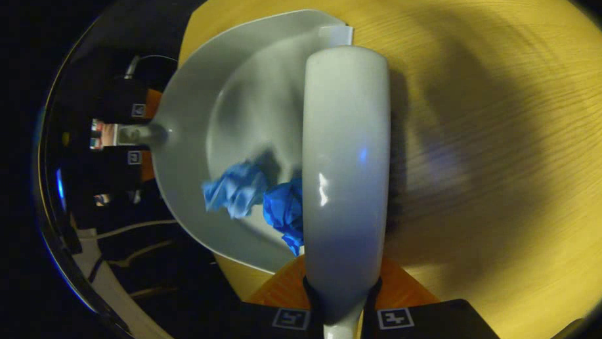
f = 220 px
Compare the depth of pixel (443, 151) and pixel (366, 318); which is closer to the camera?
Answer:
pixel (366, 318)
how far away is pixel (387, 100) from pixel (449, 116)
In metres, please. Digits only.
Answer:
0.053
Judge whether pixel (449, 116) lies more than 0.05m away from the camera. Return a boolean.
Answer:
true
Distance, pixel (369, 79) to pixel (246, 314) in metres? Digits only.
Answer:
0.121
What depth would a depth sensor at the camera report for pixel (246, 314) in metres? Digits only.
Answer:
0.065
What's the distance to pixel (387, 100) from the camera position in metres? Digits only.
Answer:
0.082
